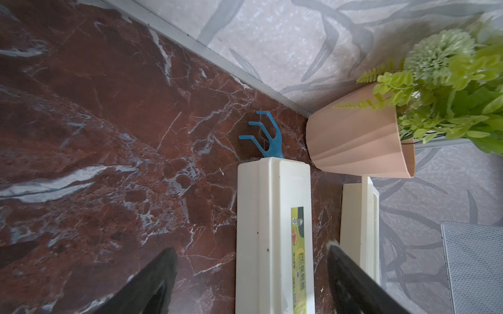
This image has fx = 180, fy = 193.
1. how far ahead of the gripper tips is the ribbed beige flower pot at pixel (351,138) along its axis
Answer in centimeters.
26.0 centimeters
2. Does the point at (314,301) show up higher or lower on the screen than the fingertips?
lower
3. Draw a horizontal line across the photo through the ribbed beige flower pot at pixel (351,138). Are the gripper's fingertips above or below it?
below
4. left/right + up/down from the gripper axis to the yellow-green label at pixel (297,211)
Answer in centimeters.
right: 6.4 centimeters, down: 8.3 centimeters
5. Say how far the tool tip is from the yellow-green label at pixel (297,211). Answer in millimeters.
160 millimeters
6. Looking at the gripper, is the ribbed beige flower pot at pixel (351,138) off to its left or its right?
right
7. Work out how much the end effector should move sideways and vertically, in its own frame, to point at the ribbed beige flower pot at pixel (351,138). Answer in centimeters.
right: 19.9 centimeters, down: 3.8 centimeters
